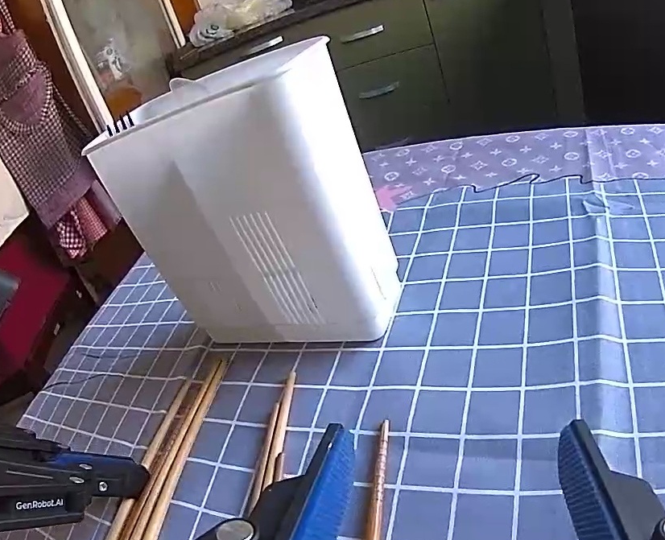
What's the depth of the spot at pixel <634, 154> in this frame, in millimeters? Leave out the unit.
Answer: 335
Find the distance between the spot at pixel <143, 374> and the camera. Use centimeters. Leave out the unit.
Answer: 34.7
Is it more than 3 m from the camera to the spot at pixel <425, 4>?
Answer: No.
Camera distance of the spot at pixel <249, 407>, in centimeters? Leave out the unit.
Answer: 27.7
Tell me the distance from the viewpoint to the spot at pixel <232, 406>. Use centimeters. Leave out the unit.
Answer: 28.2
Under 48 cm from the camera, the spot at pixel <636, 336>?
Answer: Yes.
